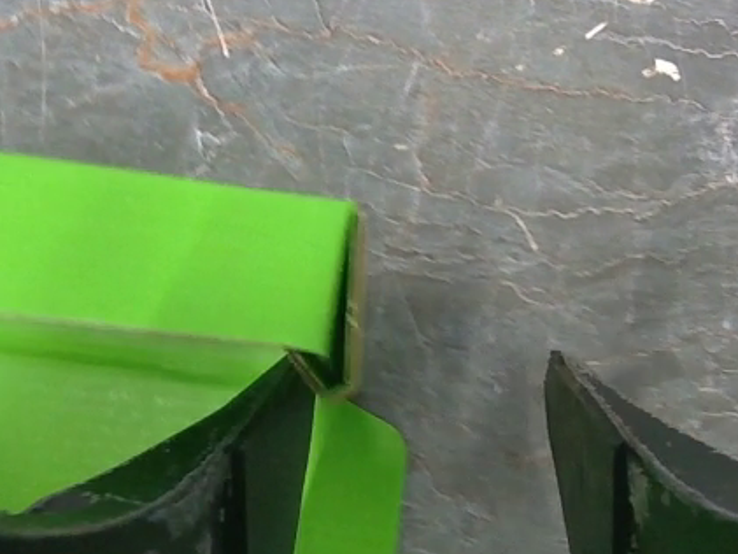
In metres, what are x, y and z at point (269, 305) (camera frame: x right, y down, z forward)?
(-0.013, 0.004, 0.092)

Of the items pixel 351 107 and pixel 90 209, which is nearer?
pixel 90 209

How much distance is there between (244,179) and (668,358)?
0.396 feet

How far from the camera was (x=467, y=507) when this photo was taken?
167 millimetres

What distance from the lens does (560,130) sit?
185 mm

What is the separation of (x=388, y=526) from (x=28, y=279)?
0.106 meters

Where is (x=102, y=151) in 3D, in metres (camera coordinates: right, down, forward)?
(-0.067, -0.032, 0.181)

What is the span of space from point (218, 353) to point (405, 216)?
0.058 m

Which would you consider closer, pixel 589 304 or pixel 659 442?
pixel 659 442

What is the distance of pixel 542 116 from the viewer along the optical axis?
0.186 metres

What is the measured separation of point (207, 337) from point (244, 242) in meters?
0.014

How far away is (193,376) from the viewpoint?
17.0 centimetres

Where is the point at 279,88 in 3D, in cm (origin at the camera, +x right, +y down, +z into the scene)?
(-2.3, -5.0, 18.5)

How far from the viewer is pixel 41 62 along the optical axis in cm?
18.5

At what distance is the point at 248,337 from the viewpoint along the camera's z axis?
0.297ft

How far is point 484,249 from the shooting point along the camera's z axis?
179 millimetres

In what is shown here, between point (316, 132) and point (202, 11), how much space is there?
0.045 m

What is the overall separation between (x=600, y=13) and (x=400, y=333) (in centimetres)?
10.9

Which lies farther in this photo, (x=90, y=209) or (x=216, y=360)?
(x=216, y=360)

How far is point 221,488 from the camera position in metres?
0.088

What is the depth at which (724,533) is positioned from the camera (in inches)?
2.25

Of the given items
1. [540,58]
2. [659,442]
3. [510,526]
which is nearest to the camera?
[659,442]

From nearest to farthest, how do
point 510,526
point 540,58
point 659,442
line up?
point 659,442 < point 510,526 < point 540,58
